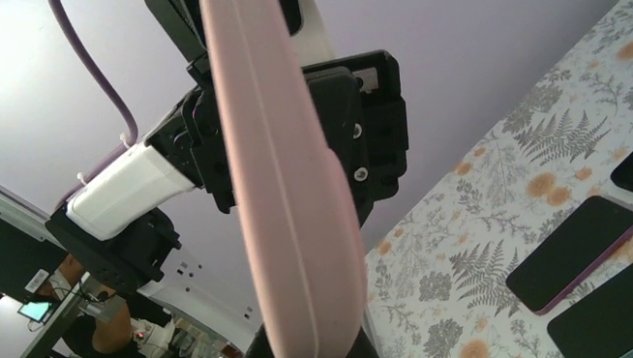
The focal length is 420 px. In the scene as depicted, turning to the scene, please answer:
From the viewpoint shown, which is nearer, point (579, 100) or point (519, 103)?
point (579, 100)

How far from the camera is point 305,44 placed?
178mm

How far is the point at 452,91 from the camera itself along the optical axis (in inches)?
31.00

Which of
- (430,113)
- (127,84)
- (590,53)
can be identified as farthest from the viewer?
(430,113)

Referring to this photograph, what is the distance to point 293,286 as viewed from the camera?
6.8 cm

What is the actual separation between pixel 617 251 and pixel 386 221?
0.473 m

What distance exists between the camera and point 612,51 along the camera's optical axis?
24.87 inches

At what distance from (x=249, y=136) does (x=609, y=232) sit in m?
0.494

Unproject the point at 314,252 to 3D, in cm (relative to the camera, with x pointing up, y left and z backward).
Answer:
(-1.2, 0.0, -6.9)

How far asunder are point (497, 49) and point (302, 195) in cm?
80.6

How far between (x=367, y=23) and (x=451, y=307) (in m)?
0.485

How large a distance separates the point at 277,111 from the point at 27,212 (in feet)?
2.996

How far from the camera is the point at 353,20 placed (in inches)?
28.74

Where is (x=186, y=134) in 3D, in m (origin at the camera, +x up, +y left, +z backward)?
(0.031, 0.092, -0.293)

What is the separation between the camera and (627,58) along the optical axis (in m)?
0.597

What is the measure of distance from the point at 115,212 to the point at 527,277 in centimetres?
46.1

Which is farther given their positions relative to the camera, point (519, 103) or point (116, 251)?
point (519, 103)

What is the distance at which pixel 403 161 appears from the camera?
0.679ft

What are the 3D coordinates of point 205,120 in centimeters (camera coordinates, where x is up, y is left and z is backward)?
(2.6, 4.9, -18.3)

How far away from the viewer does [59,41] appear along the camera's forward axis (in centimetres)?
69.8

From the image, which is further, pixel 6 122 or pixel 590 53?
pixel 6 122

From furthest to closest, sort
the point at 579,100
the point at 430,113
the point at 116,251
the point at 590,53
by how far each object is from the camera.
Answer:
the point at 430,113 → the point at 590,53 → the point at 579,100 → the point at 116,251

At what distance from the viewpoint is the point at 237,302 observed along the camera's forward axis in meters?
0.528
